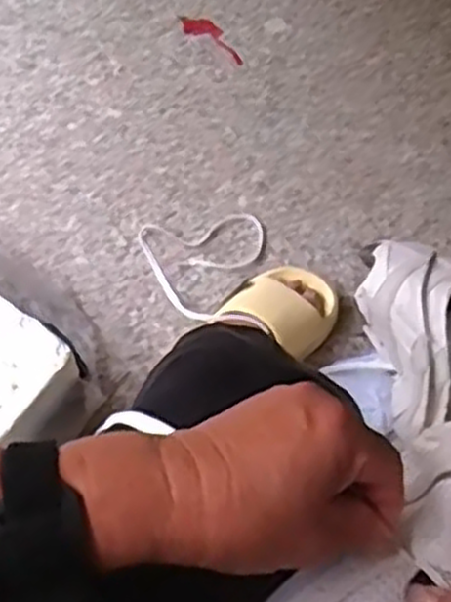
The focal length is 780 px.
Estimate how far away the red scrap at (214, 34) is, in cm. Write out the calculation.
Endpoints: (180, 22), (241, 59)
True size ~ 10.6 cm
Size in pixels = sqrt((241 - 180)**2 + (59 - 22)**2) = 71 px
Distance = focal length * true size / size in pixels = 780 * 10.6 / 71 = 116.5 cm
